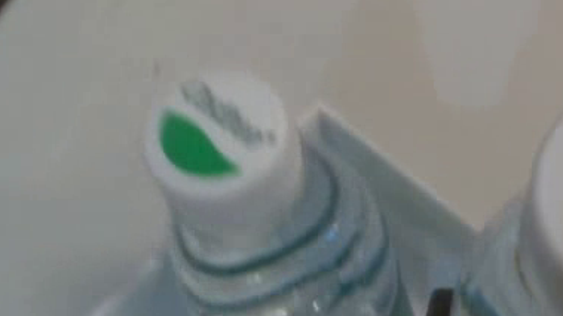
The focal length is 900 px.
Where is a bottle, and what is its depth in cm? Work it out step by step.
Location: (282, 257)
Endpoints: (176, 268), (370, 195)
Apparent span = √((370 − 176)² + (268 − 195)²) = 207 px
Real span ≈ 5.5 cm
Depth = focal length × real span / apparent span = 900 × 5.5 / 207 = 23.9 cm
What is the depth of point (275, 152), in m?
0.194
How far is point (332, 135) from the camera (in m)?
0.341
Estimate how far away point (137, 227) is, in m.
0.401
